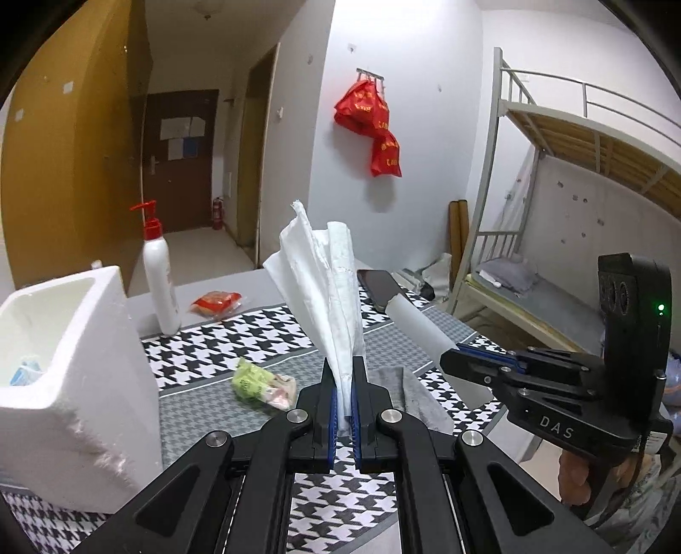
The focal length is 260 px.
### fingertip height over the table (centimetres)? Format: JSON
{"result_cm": 15.3}

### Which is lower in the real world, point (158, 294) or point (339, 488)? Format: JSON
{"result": "point (339, 488)"}

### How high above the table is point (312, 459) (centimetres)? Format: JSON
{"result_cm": 17.3}

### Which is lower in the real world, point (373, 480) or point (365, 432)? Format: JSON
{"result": "point (373, 480)"}

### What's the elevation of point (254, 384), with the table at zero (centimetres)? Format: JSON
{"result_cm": 3.3}

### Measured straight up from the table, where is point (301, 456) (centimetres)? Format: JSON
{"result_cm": 17.3}

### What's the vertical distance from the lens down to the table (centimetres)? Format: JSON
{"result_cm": 24.7}

